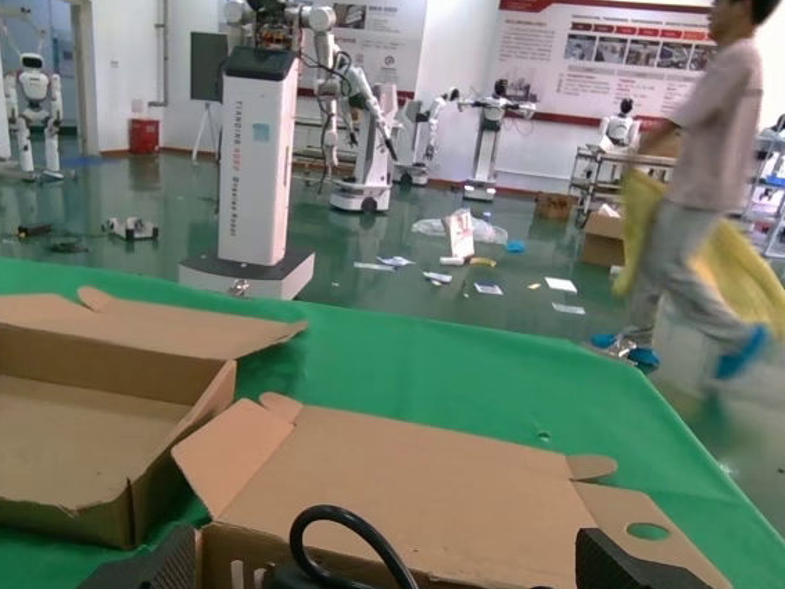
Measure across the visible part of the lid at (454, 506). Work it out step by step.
Actual size ≈ 32.7 cm
Edge pixels: (173, 453), (699, 553)
Size in the image = √((699 - 173)² + (553 - 453)²) = 535 px
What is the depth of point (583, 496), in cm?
39.2
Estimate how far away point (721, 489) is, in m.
0.447
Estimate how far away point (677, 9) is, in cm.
573.4
